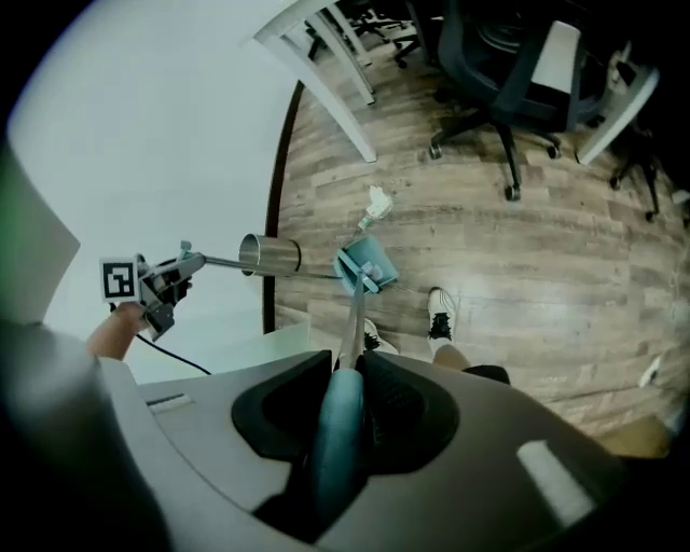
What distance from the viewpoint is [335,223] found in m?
0.842

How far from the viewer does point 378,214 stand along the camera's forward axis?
716 millimetres

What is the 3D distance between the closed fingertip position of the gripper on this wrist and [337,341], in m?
0.800

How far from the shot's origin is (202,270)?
679mm

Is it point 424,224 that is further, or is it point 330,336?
point 330,336

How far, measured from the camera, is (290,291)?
1.001 meters

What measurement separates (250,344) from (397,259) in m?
0.738

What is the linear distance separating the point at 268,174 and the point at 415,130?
954 millimetres

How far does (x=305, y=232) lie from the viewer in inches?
37.03

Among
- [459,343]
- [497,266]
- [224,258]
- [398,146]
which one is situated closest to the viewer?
[497,266]

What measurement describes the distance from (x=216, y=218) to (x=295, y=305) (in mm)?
695

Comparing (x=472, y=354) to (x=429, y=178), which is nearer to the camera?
(x=472, y=354)

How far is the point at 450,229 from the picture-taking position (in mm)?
590

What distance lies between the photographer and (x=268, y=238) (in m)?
0.805

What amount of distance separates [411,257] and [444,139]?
1.753ft

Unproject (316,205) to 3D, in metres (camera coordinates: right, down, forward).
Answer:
(-0.195, -0.393, 0.905)

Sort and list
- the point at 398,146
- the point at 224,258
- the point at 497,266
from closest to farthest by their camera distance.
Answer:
the point at 497,266
the point at 398,146
the point at 224,258

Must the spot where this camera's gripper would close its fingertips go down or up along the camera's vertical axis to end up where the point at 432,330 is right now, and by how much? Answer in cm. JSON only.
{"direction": "down", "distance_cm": 17.7}

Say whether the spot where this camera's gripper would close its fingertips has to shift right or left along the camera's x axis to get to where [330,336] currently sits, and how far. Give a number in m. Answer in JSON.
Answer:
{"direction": "left", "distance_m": 0.099}

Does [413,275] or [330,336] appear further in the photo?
[330,336]

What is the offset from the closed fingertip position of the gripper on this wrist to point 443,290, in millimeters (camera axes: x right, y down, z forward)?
(392, 24, 500)

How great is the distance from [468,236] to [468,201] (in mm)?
152

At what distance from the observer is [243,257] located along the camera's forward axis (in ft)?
2.695

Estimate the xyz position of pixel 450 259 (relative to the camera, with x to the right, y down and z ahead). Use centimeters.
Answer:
(40.7, -5.1, 59.3)

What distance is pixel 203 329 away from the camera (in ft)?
2.223

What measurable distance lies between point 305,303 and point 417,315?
62.7cm

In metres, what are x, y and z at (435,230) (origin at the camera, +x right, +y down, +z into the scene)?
(0.357, -0.174, 0.619)
